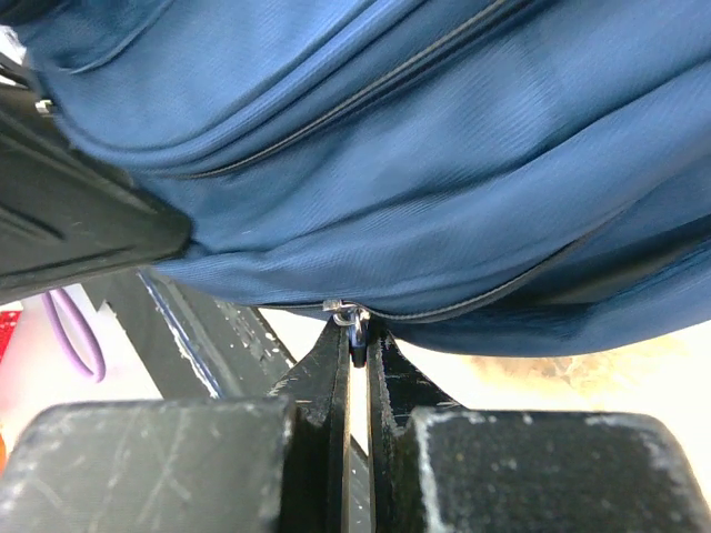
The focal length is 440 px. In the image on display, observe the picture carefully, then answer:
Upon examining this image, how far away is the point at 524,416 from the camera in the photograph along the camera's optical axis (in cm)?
3.3

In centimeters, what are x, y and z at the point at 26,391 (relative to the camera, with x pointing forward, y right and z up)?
(42.7, -33.5, -11.7)

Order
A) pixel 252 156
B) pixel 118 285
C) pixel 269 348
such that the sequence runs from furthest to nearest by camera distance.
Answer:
pixel 118 285 → pixel 269 348 → pixel 252 156

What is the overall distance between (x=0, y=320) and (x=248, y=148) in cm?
46.3

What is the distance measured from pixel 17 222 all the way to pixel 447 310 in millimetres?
115

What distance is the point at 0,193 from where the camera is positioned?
0.361 ft

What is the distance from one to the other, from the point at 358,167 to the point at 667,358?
14.0cm

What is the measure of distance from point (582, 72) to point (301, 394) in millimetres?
83

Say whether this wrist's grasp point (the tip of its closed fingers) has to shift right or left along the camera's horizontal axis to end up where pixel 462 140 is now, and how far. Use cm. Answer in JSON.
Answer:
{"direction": "right", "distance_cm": 2.3}

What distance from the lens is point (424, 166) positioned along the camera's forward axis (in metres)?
0.097

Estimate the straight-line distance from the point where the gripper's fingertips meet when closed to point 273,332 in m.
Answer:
0.125

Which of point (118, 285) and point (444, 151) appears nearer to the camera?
point (444, 151)

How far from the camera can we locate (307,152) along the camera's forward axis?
0.105 meters

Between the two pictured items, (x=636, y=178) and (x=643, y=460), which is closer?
(x=643, y=460)

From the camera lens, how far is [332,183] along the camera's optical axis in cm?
10.5

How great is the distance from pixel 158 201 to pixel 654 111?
0.129 metres

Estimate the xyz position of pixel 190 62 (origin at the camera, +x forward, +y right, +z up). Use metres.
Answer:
(0.102, -0.041, 0.050)

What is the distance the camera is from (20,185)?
0.371ft

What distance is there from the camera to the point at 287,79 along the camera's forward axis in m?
0.095

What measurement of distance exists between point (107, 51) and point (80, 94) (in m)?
0.013

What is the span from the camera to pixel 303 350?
0.250 m

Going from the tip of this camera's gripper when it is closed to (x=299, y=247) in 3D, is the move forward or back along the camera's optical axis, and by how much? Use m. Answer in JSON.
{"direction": "back", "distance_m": 0.036}

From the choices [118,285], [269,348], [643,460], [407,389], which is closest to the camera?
[643,460]

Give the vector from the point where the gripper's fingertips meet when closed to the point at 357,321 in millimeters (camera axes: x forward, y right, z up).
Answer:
(-28, -1, 5)

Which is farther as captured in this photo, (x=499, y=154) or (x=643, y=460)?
(x=499, y=154)

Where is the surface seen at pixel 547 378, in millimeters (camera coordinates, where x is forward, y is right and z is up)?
(183, 77, -44)

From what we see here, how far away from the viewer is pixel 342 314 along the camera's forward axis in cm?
12.3
